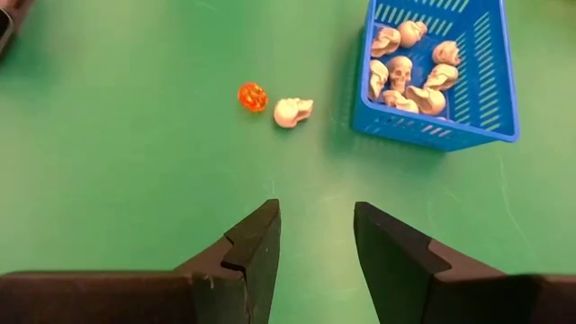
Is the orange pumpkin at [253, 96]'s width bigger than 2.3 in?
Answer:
nope
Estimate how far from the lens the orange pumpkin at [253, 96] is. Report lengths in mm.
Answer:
232 mm
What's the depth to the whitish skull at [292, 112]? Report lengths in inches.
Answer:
8.9 in
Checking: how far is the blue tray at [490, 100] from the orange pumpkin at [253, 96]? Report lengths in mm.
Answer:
186 mm
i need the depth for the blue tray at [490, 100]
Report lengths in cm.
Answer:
22.4 cm
